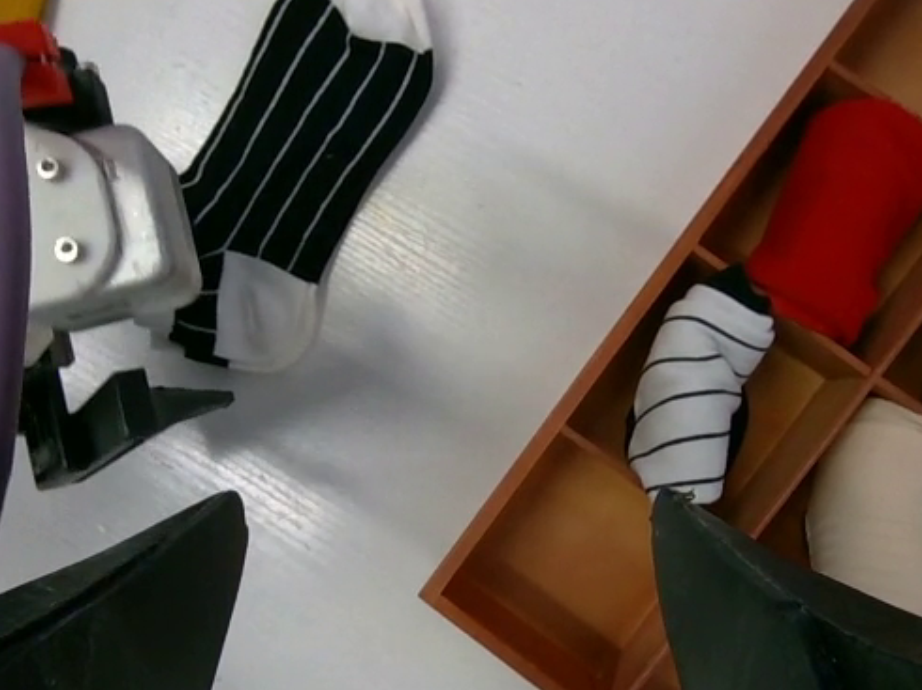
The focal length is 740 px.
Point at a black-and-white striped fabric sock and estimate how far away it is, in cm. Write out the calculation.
Location: (712, 339)
Endpoints: (645, 367), (742, 398)
Span in the image = √((742 - 645)² + (398 - 367)²) = 102 px
True span ≈ 3.9 cm
Distance from the camera = focal length · true span / span in the image = 740 · 3.9 / 102 = 28.3 cm
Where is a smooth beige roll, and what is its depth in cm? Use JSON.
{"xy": [896, 480], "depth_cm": 27.0}
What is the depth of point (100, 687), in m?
0.093
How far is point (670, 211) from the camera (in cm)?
32.7
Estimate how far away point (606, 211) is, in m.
0.331
